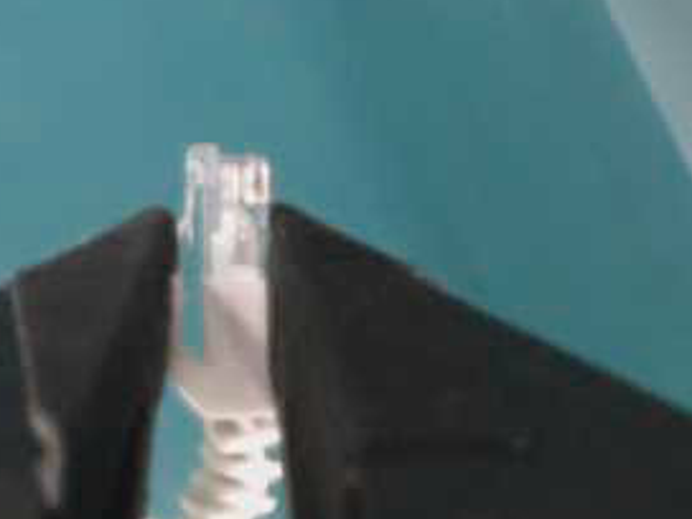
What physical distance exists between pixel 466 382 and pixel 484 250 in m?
0.152

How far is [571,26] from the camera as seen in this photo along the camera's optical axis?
0.251 m

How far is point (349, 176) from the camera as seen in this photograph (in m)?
0.240

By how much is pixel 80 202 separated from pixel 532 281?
0.072 m

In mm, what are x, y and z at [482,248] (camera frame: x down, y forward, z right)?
(-2, 249, 20)

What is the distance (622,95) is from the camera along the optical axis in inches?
10.04

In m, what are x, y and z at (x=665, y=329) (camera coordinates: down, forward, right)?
(0.011, 0.263, 0.050)

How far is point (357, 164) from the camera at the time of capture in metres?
0.240

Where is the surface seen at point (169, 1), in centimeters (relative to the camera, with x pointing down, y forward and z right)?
(-3.6, 22.7, -2.4)

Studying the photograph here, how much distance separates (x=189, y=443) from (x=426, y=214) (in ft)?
0.160

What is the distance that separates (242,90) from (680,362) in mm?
84

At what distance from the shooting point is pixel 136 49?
0.225m

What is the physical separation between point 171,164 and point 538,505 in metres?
0.150

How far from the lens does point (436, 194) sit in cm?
24.5

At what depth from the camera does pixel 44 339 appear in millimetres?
104

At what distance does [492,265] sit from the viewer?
25.0cm

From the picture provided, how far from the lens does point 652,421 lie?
9.4 centimetres
